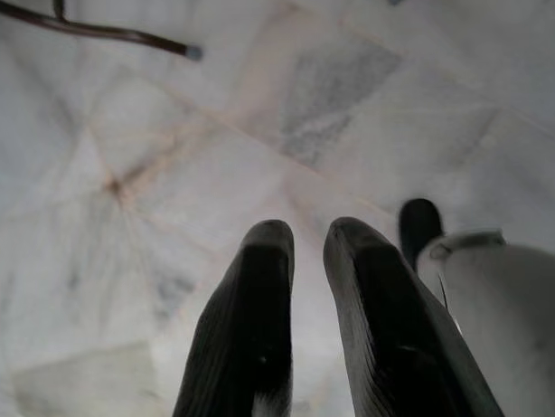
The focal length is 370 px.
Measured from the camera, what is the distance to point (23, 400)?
851mm

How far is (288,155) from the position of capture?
0.684 m

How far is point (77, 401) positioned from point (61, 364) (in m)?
0.088

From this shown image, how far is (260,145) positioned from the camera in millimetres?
696

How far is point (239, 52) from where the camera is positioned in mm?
711

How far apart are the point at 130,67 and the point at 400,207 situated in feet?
2.053

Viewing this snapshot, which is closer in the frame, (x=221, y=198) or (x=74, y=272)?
(x=221, y=198)

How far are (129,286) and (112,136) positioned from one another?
1.046 feet

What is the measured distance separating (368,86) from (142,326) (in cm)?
64.3

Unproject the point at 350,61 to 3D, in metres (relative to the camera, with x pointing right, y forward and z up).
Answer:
(0.131, 0.661, 0.265)

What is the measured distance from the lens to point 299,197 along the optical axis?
67.9cm

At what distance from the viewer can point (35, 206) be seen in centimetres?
83.4

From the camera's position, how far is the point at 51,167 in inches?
32.58

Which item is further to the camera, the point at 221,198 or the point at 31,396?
the point at 31,396

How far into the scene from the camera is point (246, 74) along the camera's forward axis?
706mm

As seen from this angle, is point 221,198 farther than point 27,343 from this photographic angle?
No

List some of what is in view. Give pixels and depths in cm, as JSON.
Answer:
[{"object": "pale marble floor", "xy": [171, 170], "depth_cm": 73.9}]

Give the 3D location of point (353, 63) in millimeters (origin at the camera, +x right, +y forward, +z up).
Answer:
(137, 659, 261)
